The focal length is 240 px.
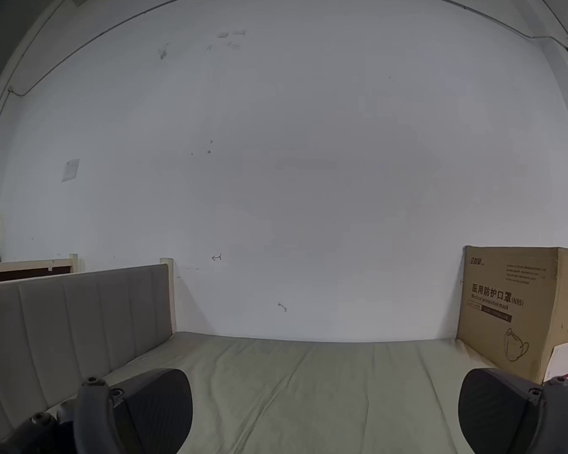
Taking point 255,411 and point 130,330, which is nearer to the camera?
point 255,411

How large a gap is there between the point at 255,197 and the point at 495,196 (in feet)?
4.278

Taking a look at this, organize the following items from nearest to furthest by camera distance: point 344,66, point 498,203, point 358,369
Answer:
point 358,369
point 498,203
point 344,66

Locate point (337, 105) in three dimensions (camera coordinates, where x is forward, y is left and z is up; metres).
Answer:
(1.154, -0.258, 0.647)

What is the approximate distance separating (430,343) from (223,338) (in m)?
1.024

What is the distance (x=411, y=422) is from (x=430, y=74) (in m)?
1.696

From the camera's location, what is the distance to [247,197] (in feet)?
3.832

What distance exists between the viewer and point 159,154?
4.186 ft

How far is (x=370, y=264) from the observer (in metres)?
1.059

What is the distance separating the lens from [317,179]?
1.130 m

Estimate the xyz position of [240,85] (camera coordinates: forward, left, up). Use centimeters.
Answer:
(124.7, 27.4, 81.5)

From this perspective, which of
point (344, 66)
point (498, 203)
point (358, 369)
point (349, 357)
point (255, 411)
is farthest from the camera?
point (344, 66)

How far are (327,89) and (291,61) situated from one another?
30.8 cm

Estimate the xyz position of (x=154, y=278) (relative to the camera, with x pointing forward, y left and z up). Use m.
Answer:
(1.012, 0.608, -0.217)

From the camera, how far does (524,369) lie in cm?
42.5

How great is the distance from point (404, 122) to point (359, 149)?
30.8cm

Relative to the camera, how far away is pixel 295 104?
1186 mm

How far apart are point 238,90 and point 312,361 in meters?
1.422

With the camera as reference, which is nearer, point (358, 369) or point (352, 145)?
point (358, 369)

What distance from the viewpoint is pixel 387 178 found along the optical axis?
108.4 centimetres

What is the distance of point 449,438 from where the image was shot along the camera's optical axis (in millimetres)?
306

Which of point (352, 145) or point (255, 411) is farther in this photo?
point (352, 145)

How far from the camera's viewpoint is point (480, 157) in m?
1.007
